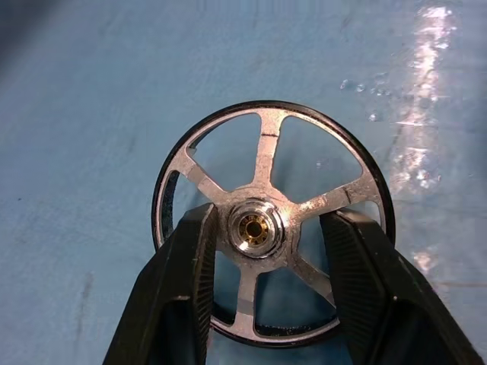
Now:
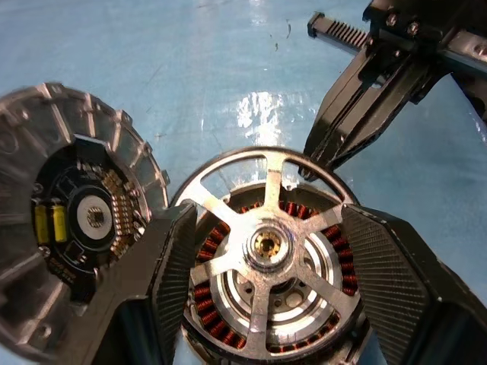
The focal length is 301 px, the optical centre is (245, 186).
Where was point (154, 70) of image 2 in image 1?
out of view
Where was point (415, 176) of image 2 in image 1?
out of view
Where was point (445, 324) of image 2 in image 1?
on the gripper
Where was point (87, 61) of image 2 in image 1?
out of view
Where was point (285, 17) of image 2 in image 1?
out of view
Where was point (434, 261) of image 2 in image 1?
on the gripper
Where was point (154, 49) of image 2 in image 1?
out of view
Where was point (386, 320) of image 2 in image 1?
on the gripper
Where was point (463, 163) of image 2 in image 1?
out of view
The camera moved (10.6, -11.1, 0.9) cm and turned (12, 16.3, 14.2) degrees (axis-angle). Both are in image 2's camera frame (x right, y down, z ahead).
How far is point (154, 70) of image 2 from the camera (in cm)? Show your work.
Match in image 1: out of view, so can't triangulate
Depth by eye ≈ 29.4 cm
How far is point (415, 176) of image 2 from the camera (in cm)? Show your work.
Match in image 1: out of view, so can't triangulate
Depth by eye ≈ 18.4 cm
